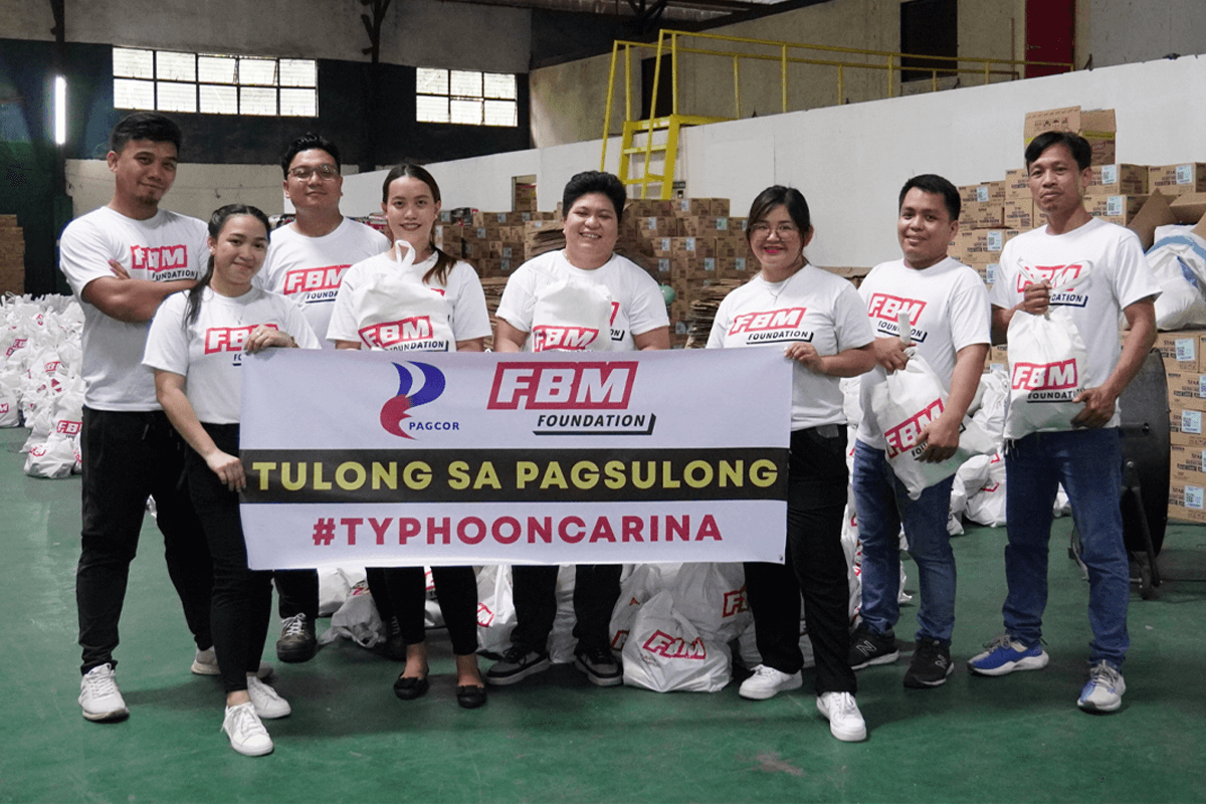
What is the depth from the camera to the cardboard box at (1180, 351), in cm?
612.9
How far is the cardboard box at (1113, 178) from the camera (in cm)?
714.1
